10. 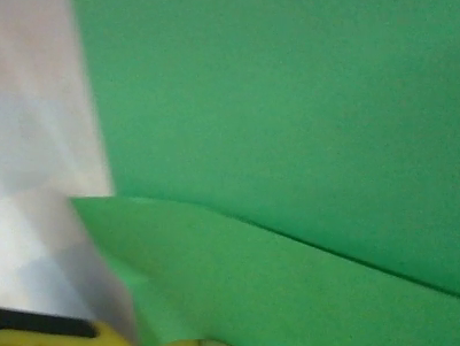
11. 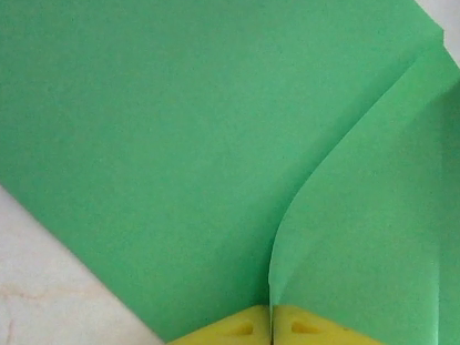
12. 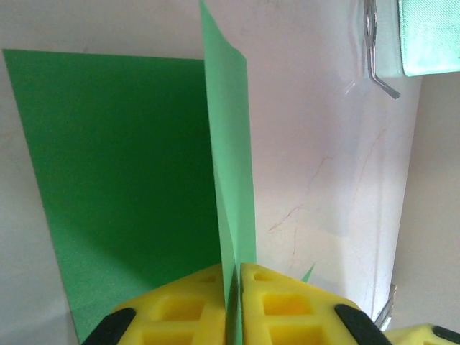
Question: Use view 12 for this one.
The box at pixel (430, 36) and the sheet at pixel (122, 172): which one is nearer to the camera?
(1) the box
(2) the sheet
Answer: 2

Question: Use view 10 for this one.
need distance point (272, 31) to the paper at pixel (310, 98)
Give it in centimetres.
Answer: 1.1 cm

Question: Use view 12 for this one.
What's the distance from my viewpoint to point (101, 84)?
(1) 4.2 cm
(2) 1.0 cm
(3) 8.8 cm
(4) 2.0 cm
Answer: 3

